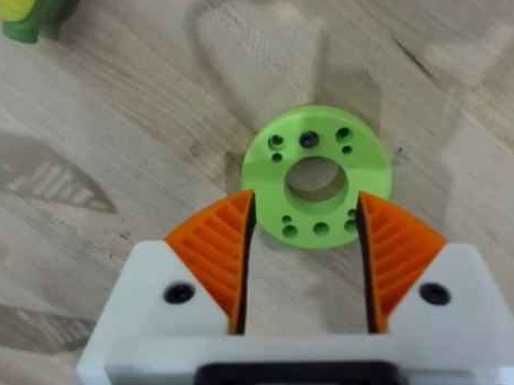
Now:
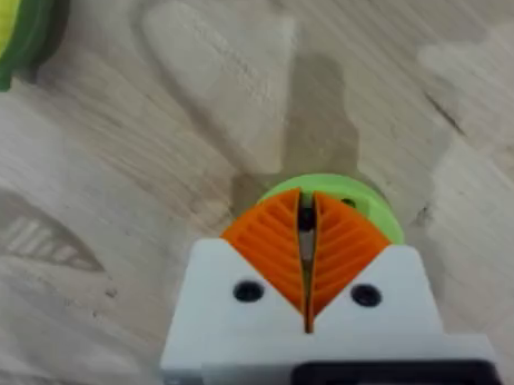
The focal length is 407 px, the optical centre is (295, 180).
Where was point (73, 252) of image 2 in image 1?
[90, 194]
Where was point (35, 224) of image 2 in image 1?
[57, 169]
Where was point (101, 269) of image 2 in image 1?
[114, 211]
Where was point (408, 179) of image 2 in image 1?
[384, 121]
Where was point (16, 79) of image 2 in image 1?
[41, 36]
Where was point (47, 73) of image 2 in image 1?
[68, 32]
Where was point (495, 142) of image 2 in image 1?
[460, 84]
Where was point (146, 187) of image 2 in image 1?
[153, 133]
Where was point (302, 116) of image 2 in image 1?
[286, 63]
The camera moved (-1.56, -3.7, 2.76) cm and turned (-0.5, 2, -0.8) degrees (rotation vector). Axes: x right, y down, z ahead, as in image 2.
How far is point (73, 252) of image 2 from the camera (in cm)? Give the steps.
In image 1: (90, 194)
Lens distortion: small
Without the rotation = (90, 194) rotated by (0.5, -2, 0.8) degrees = (72, 188)
Shift in y = 188 - 252 = -64 px
Pixels from centre = 188 - 180 = 8 px
Depth = (focal length * move down - pixels from centre * move ahead) / shift = (407 * (-3.7) - 8 * 2.76) / (-64) = (-1505.9 - 22.08) / (-64) = -1527.98 / (-64) = 23.9 cm
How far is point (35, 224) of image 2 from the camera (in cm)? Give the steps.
In image 1: (57, 169)
Lens distortion: small
Without the rotation = (57, 169) rotated by (0.5, -2, 0.8) degrees = (38, 162)
Shift in y = 162 - 224 = -62 px
Pixels from centre = 162 - 180 = -18 px
Depth = (focal length * move down - pixels from centre * move ahead) / shift = (407 * (-3.7) - (-18) * 2.76) / (-62) = (-1505.9 - (-49.68)) / (-62) = -1456.22 / (-62) = 23.5 cm
